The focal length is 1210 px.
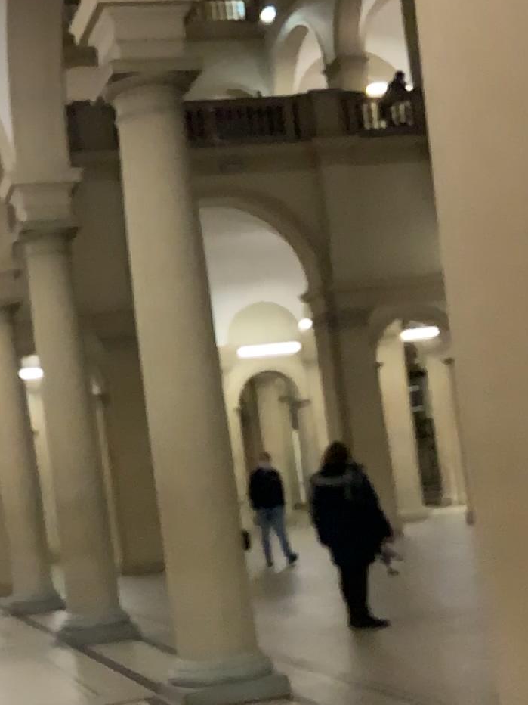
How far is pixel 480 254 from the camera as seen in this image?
4038 millimetres

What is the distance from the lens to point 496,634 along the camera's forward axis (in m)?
3.98

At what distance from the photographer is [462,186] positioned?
4.09 m

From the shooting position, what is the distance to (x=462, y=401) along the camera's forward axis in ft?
13.2

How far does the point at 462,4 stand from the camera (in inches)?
162

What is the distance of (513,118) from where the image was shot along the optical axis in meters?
4.04
